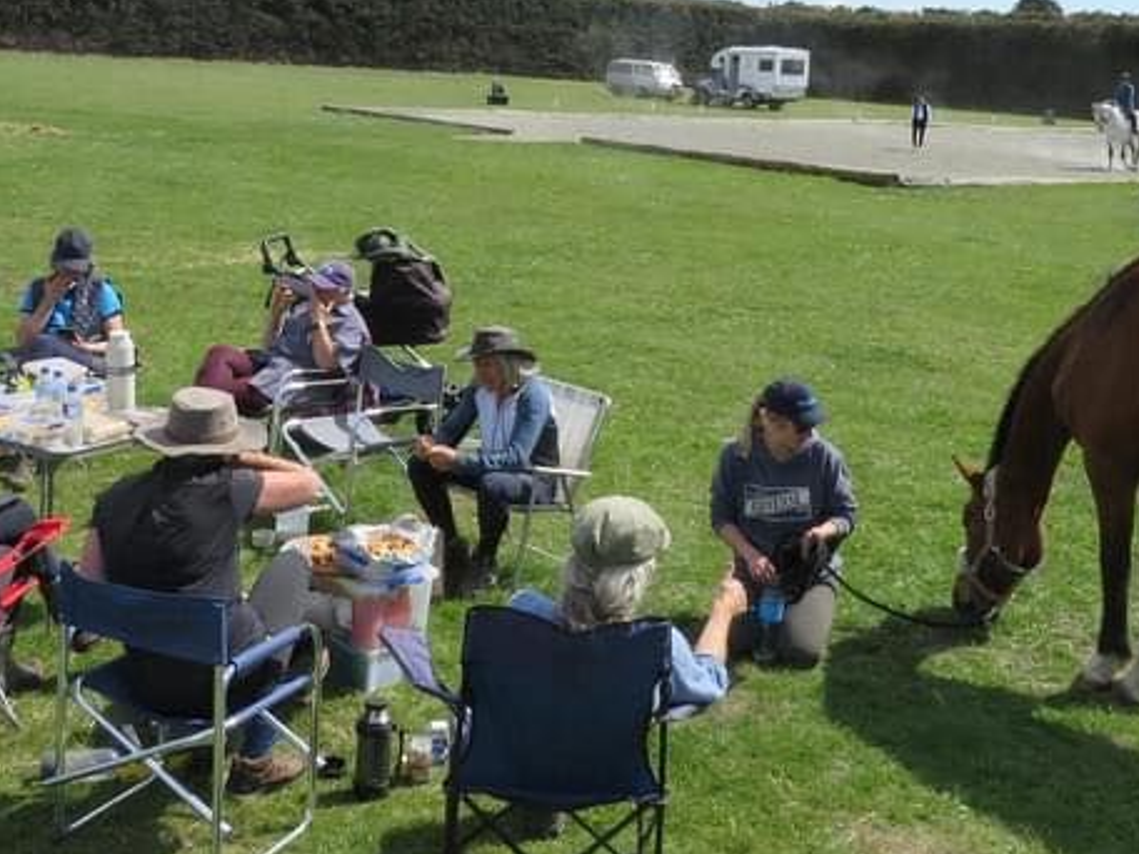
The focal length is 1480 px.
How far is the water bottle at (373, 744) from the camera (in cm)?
500.0
